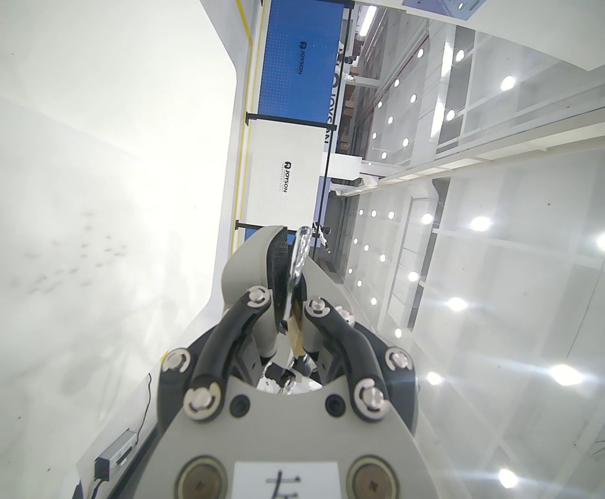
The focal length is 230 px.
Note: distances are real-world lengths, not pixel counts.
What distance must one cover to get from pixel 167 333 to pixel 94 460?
140.5 cm

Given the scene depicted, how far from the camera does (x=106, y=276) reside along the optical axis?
0.245 metres

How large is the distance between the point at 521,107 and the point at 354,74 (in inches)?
335.41

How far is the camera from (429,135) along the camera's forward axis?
8.618 meters

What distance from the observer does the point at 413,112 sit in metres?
9.588

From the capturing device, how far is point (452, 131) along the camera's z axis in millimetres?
8043

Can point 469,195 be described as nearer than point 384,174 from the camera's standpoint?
Yes

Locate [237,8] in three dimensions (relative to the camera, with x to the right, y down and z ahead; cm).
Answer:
(-54.2, -227.5, 196.8)

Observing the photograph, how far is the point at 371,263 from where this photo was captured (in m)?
11.142

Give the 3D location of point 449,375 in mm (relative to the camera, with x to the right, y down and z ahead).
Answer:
(5196, 4221, 7265)

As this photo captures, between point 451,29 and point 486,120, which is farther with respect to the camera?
point 451,29

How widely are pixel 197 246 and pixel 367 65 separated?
14153mm

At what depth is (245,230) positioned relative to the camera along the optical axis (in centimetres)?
319.1

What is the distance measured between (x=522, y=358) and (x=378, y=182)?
8.352 m

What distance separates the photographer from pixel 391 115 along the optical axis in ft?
35.624

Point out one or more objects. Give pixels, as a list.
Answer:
- shackle [299, 254]

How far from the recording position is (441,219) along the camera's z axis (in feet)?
28.529

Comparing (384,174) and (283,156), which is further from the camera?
(384,174)
